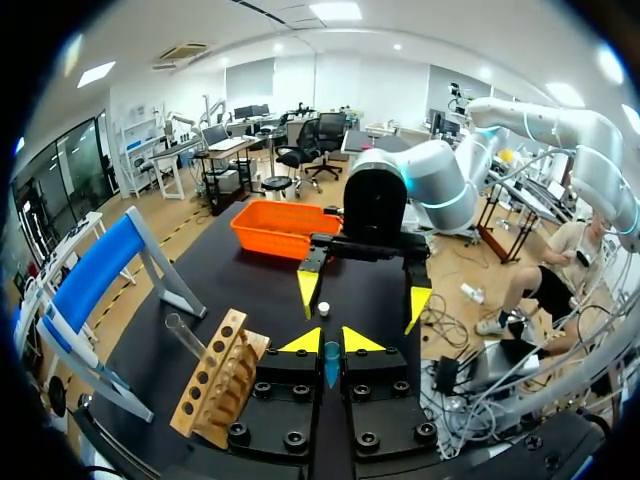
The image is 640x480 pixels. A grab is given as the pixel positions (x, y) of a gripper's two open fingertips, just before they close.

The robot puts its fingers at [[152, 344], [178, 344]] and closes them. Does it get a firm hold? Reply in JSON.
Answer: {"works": false, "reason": "finger_hits_object"}

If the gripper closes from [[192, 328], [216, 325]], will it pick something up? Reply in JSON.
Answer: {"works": false, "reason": "finger_hits_object"}

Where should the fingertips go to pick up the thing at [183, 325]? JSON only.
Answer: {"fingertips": [[173, 344], [194, 322]]}

